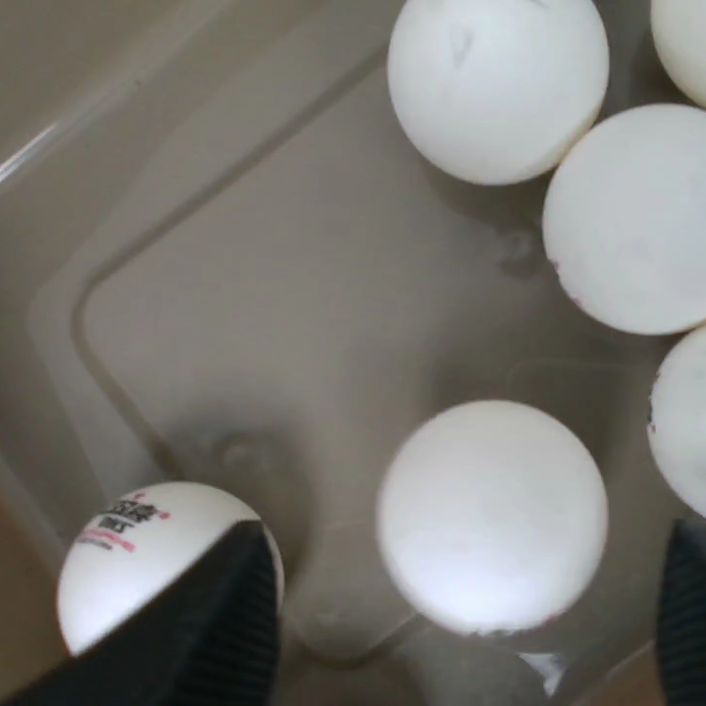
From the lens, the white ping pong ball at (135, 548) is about 15.2 cm away.
